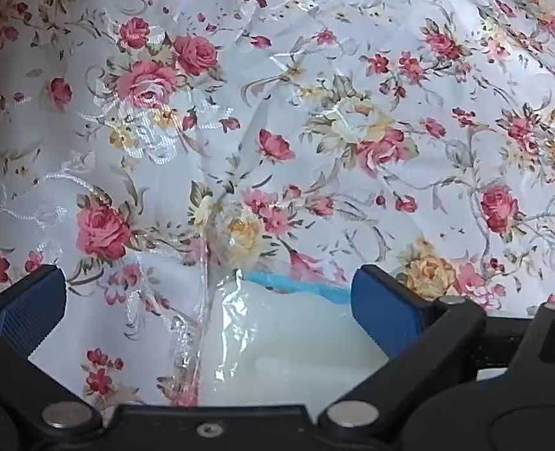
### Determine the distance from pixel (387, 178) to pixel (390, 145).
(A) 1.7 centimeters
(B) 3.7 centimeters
(A) 1.7 centimeters

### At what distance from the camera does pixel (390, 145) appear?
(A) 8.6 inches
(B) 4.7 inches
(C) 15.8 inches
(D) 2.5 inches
(A) 8.6 inches

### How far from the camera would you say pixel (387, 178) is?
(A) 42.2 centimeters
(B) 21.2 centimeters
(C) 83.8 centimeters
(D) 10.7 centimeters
(B) 21.2 centimeters

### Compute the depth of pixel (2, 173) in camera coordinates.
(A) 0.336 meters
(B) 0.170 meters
(B) 0.170 meters

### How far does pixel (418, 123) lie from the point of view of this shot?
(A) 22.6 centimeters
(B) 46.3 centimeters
(A) 22.6 centimeters

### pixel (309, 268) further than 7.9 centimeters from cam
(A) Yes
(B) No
(A) Yes

